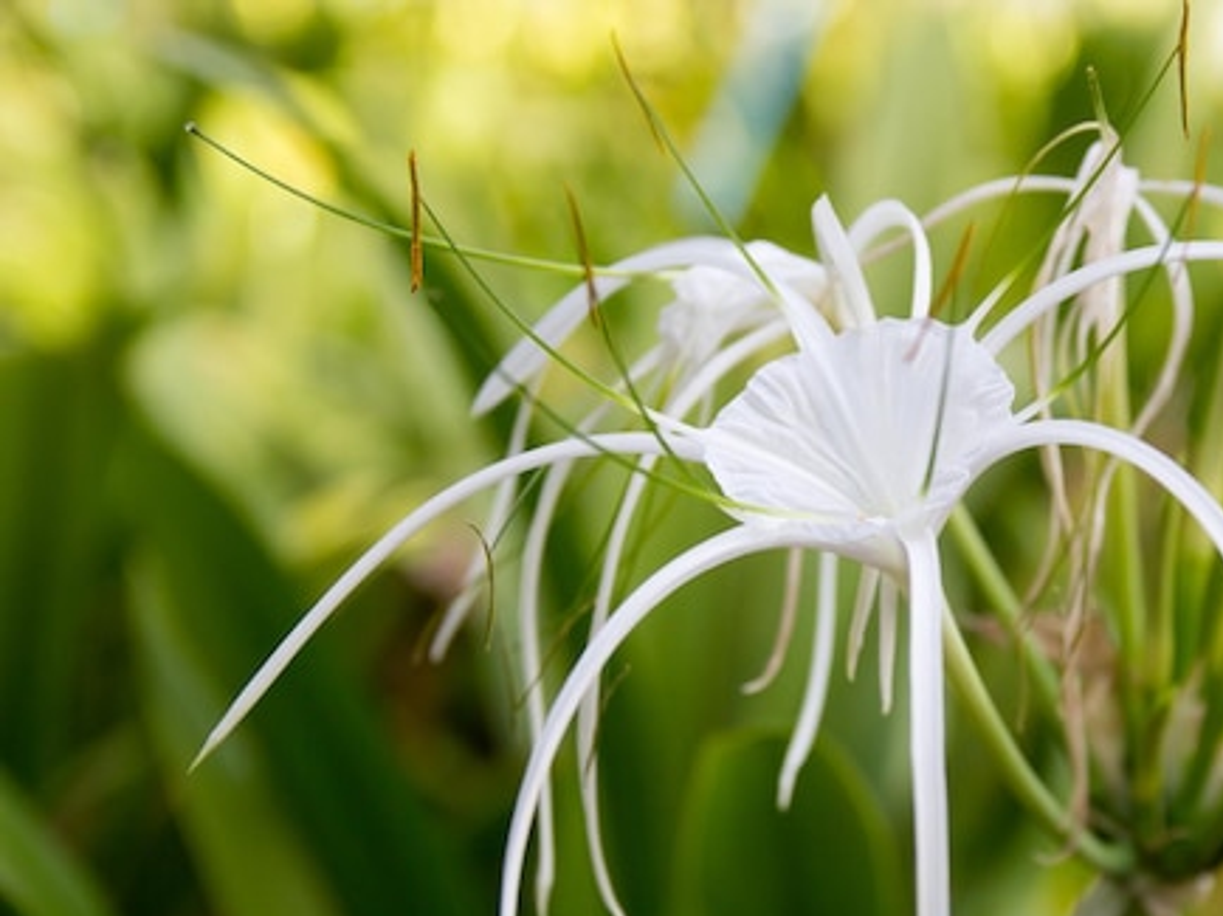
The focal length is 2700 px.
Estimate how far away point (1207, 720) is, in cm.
49.0
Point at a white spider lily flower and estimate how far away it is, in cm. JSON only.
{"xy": [863, 505], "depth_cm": 36.6}
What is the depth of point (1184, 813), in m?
0.475
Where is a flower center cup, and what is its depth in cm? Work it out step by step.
Position in the image: (860, 435)
Opposite edges: (722, 489), (1007, 379)
Size in pixels = √((1007 − 722)² + (489 − 379)²) = 305 px
Actual size ≈ 4.1 cm
Distance from the camera = focal length × actual size ÷ size in pixels = 2700 × 4.1 ÷ 305 = 36.3 cm
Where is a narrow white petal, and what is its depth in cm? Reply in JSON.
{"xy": [931, 807], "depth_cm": 33.8}
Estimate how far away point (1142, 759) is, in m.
0.480
